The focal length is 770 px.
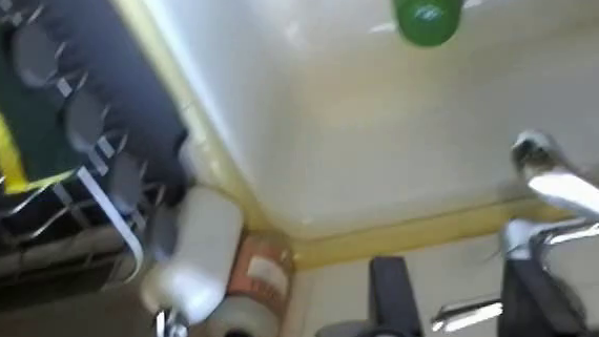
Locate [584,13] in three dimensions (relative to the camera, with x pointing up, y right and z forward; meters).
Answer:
(0.142, 0.262, 0.718)

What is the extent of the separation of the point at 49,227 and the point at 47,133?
0.17 m

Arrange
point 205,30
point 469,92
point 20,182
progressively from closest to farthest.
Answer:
point 20,182, point 205,30, point 469,92

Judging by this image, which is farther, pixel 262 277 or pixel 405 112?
pixel 405 112

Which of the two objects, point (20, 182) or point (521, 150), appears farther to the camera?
point (521, 150)

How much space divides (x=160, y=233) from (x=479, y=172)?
0.30 metres

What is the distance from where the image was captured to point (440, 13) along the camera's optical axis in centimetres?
69.7

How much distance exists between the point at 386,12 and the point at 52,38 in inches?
12.12

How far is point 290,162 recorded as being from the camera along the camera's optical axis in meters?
0.79

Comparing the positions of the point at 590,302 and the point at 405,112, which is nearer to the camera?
the point at 590,302

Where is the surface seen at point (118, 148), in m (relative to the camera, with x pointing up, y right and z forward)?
(0.016, -0.156, 0.670)

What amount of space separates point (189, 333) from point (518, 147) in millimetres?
350

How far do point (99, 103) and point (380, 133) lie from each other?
11.22 inches

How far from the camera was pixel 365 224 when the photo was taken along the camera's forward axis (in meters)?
0.78

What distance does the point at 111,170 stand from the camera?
2.131ft

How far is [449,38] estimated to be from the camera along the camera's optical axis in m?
0.73

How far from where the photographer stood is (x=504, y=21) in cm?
73.6

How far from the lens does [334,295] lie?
750 mm

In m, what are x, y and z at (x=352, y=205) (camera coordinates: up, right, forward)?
(-0.037, 0.053, 0.762)

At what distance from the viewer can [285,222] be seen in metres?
0.79

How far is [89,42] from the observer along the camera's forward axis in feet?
2.13

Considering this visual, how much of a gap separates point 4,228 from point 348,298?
34.4 cm

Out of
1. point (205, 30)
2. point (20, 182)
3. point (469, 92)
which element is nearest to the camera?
point (20, 182)
